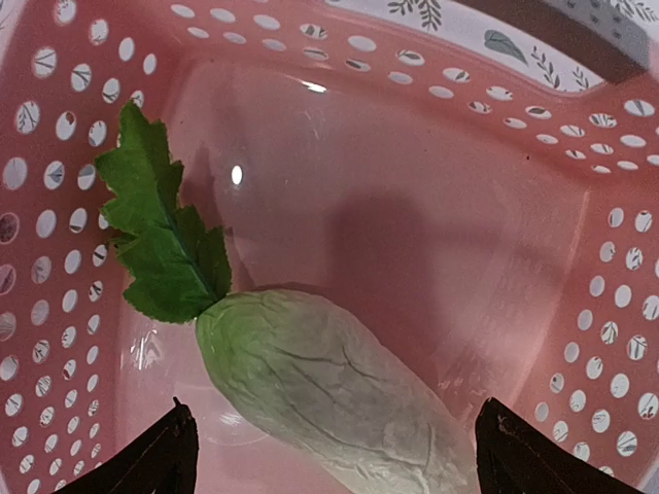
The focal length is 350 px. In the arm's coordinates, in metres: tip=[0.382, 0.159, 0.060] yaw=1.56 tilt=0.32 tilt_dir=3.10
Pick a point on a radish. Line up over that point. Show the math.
Radish: pixel (330, 391)
Where the gripper would land: (335, 424)
Gap right in the image ≈ -0.001 m
Gap up in the image ≈ 0.011 m
Image right, in the arm's axes = (cos(yaw), sin(yaw)) = (cos(1.56), sin(1.56)) = (0.011, 1.000)
Image up, in the arm's axes = (-sin(yaw), cos(yaw)) = (-1.000, 0.011)
Move = gap right · image right + gap up · image up = -0.001 · (0.011, 1.000) + 0.011 · (-1.000, 0.011) = (-0.011, -0.001) m
Goal = tip + move = (0.382, 0.159) + (-0.011, -0.001) = (0.371, 0.158) m
Distance to move = √((-0.011)² + (-0.001)²) = 0.011 m
Lined up before the move (within 0.02 m)? 0.011 < 0.02, so yes
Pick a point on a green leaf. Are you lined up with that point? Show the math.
Green leaf: pixel (165, 237)
Where the gripper would land: (335, 424)
Gap right in the image ≈ -0.048 m
Gap up in the image ≈ 0.055 m
Image right, in the arm's axes = (cos(yaw), sin(yaw)) = (cos(1.56), sin(1.56)) = (0.011, 1.000)
Image up, in the arm's axes = (-sin(yaw), cos(yaw)) = (-1.000, 0.011)
Move = gap right · image right + gap up · image up = -0.048 · (0.011, 1.000) + 0.055 · (-1.000, 0.011) = (-0.056, -0.047) m
Goal = tip + move = (0.382, 0.159) + (-0.056, -0.047) = (0.326, 0.112) m
Distance to move = √((-0.056)² + (-0.047)²) = 0.073 m
Lined up (within 0.02 m)? 0.073 ≥ 0.02, so no
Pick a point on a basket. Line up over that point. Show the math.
Basket: pixel (582, 257)
Where the gripper would land: (335, 424)
Gap right in the image ≈ 0.112 m
Gap up in the image ≈ 0.039 m
Image right, in the arm's axes = (cos(yaw), sin(yaw)) = (cos(1.56), sin(1.56)) = (0.011, 1.000)
Image up, in the arm's axes = (-sin(yaw), cos(yaw)) = (-1.000, 0.011)
Move = gap right · image right + gap up · image up = 0.112 · (0.011, 1.000) + 0.039 · (-1.000, 0.011) = (-0.038, 0.112) m
Goal = tip + move = (0.382, 0.159) + (-0.038, 0.112) = (0.344, 0.271) m
Distance to move = √((-0.038)² + 0.112²) = 0.118 m
Lined up before the move (within 0.02 m)? 0.118 ≥ 0.02, so no
